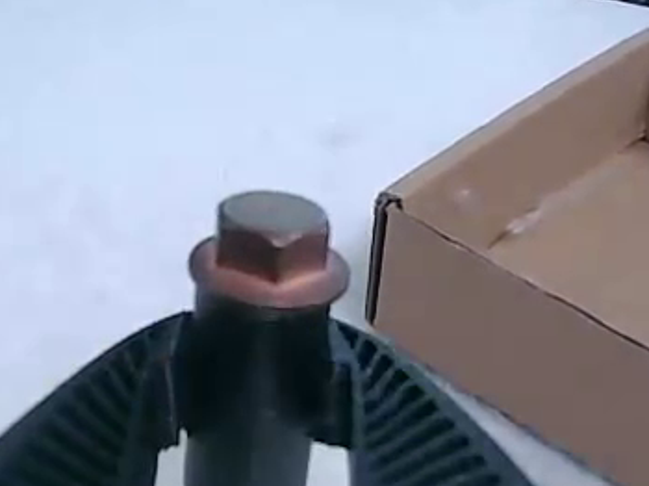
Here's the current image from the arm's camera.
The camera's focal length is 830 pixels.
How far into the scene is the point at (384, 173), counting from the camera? 296 mm
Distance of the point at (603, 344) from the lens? 169 mm
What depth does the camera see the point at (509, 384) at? 195 mm
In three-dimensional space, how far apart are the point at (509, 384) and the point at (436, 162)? 58 mm
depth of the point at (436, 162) 214 mm
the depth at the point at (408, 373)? 115 mm
